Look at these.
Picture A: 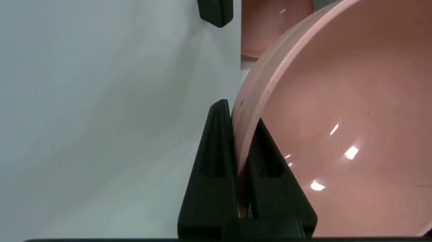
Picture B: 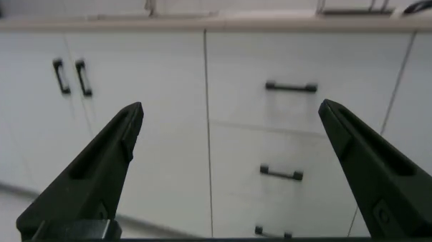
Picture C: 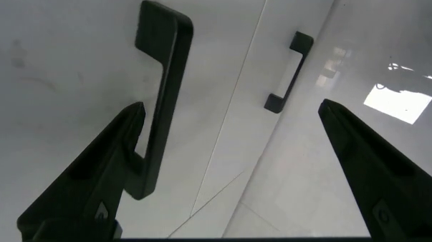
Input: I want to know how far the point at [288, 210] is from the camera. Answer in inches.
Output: 21.8 in
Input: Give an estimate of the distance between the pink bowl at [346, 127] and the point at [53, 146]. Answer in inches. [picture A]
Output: 7.3 in
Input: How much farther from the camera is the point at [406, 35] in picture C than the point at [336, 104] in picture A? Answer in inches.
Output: 8.1 in
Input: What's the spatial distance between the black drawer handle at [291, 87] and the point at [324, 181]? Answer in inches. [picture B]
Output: 9.8 in
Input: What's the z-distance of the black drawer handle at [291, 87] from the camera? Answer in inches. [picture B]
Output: 18.9 in
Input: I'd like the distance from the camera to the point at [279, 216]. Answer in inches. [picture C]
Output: 22.6 in
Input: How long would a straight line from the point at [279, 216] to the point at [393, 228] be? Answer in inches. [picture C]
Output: 21.3 in
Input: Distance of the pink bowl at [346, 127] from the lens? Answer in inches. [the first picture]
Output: 6.6 in
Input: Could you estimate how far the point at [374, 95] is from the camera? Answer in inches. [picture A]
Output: 6.2 in
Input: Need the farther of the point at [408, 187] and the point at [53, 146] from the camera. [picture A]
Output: the point at [408, 187]
